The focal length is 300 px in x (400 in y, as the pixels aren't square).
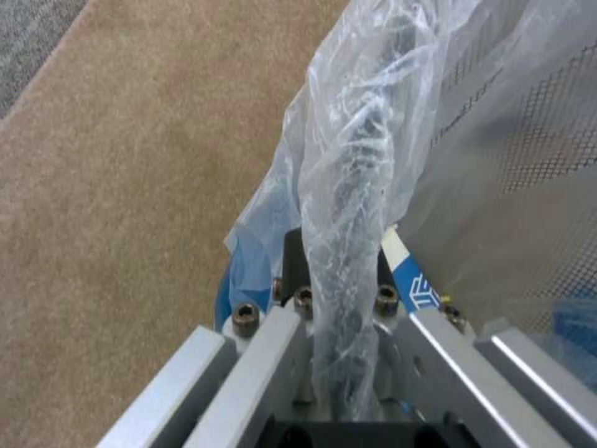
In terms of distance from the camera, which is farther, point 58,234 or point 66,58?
point 66,58

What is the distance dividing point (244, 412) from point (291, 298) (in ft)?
0.16

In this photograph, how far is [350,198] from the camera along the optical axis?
0.332 ft

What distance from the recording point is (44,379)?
0.30 m

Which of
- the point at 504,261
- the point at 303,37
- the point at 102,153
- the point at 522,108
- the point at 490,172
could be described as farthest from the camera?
the point at 303,37

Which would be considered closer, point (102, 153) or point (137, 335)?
point (137, 335)

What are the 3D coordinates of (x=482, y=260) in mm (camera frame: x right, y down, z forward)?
(140, 20, 231)

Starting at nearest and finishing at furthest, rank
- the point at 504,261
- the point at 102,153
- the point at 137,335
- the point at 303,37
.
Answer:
1. the point at 504,261
2. the point at 137,335
3. the point at 102,153
4. the point at 303,37

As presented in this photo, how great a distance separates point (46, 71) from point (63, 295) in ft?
0.74

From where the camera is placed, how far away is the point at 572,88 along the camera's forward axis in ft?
0.51

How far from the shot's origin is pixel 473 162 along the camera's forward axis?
7.77 inches

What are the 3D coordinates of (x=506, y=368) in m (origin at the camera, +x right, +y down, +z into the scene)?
(0.052, 0.027, 0.076)

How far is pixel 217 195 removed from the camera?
385 millimetres

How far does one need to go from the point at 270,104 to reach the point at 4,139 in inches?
12.69

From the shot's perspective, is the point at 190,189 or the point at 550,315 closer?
the point at 550,315

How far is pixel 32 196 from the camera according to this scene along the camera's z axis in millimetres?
341

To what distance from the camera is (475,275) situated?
0.780 ft

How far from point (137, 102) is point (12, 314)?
225 mm

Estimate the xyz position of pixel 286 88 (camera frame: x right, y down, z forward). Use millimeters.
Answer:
(-20, -152, 446)

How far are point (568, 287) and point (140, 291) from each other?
38.0 centimetres

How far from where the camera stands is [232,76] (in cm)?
43.4

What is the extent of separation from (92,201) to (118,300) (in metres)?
0.10

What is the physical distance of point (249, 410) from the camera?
0.06 m
